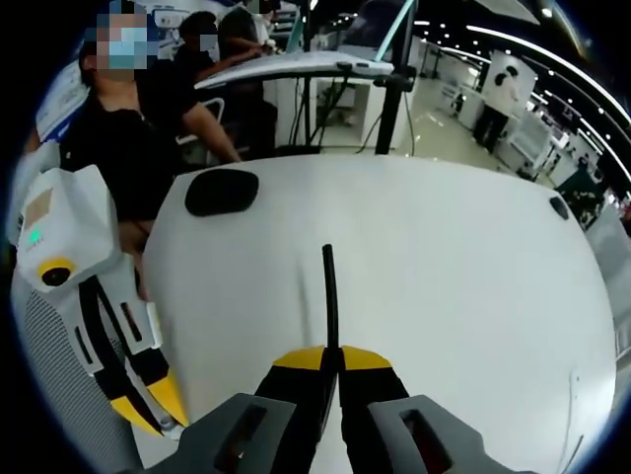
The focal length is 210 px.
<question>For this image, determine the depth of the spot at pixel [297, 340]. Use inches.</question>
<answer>6.0 inches.</answer>
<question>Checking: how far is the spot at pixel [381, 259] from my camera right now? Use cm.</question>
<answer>19.9 centimeters.</answer>
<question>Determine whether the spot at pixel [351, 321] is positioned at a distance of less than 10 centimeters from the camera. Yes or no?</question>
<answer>No.</answer>
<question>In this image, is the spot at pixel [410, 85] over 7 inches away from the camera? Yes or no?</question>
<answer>Yes.</answer>
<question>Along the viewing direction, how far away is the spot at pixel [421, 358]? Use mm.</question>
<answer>144 millimeters.</answer>
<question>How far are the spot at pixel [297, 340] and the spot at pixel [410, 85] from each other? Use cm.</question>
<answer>45.4 centimeters.</answer>
